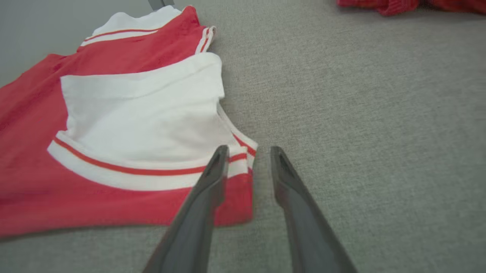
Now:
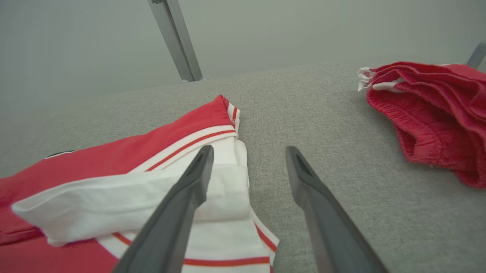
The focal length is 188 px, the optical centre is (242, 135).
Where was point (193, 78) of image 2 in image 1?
hidden
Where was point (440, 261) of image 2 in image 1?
[353, 53]
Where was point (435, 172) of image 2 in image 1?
[361, 12]
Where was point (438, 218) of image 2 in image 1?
[356, 34]
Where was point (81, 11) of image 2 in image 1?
out of view
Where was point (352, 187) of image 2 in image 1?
[294, 29]
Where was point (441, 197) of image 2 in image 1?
[362, 23]
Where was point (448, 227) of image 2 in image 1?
[364, 37]
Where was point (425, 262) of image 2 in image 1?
[341, 55]
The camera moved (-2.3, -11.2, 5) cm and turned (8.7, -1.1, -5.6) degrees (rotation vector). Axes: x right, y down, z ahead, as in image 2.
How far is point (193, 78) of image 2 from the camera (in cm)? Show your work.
Same point in image 1: hidden, so can't triangulate
Estimated depth ≈ 64.1 cm
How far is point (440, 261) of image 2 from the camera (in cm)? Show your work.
Same point in image 1: (353, 53)
Lens distortion: too large to triangulate
Estimated depth ≈ 10.6 cm
